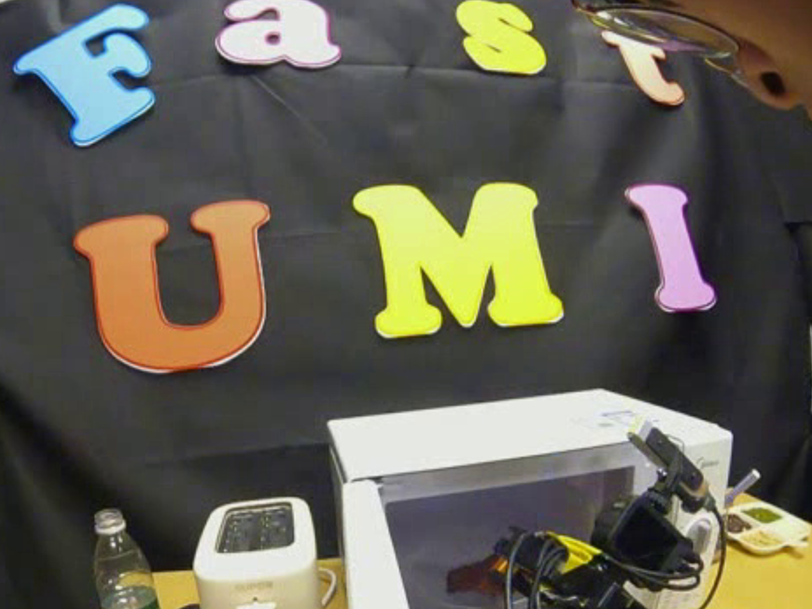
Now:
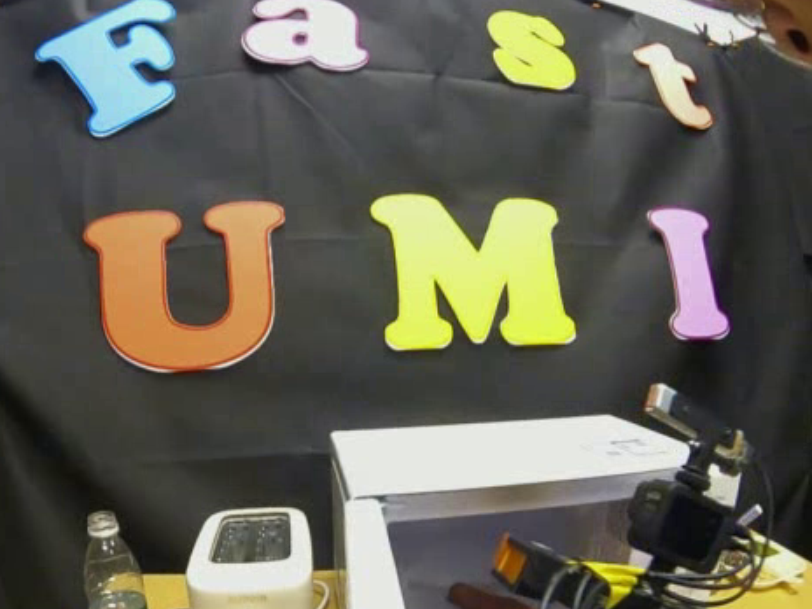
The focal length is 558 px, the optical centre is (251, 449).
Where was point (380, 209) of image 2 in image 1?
[362, 201]
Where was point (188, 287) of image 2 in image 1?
[179, 288]
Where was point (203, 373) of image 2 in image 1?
[200, 371]
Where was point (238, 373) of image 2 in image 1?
[234, 369]
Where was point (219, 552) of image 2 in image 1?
[225, 543]
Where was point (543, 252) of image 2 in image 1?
[525, 235]
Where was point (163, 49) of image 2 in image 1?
[139, 56]
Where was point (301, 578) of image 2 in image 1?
[306, 564]
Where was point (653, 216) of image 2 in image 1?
[632, 193]
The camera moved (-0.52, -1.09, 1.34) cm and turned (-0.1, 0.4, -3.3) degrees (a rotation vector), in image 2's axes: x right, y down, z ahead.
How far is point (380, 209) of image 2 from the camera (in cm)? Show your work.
Match in image 1: (362, 201)
Lens distortion: too large to triangulate
Depth: about 79.7 cm
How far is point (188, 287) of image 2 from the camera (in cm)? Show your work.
Match in image 1: (179, 288)
Lens distortion: too large to triangulate
Depth: about 80.4 cm
